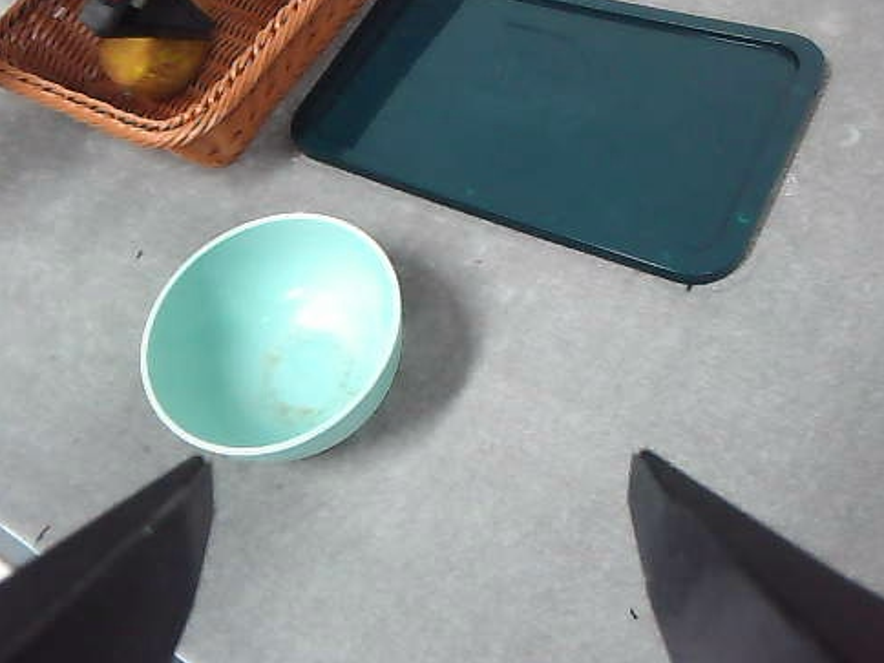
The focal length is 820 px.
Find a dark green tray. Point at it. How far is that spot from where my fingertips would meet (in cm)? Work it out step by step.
Where the fingertips would meet: pixel (426, 480), depth: about 12.3 cm
Dark green tray: pixel (587, 112), depth: about 45.0 cm
Forward = object depth - fingertip depth = 45.0 - 12.3 = 32.7 cm
Right of the fingertips: about 9.0 cm
Down from the fingertips: about -12.3 cm
Distance = sqrt(forward^2 + right^2 + down^2) = sqrt(32.7^2 + 9.0^2 + (-12.3)^2) = 36.1 cm
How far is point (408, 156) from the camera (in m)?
0.46
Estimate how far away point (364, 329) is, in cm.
41.2
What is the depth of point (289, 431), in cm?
39.2
